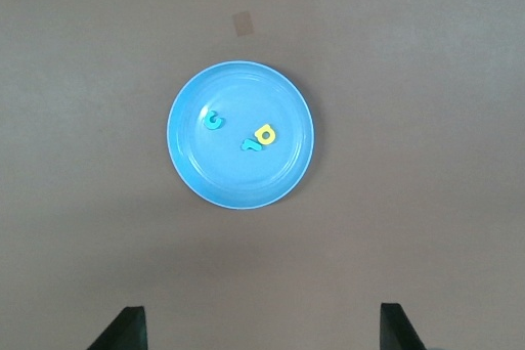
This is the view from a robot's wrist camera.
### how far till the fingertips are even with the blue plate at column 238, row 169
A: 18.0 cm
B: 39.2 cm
B

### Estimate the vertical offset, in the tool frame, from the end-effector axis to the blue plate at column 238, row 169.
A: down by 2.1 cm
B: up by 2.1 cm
B

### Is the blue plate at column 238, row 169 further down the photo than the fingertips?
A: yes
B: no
B

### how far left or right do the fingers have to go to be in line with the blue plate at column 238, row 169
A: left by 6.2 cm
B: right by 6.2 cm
A

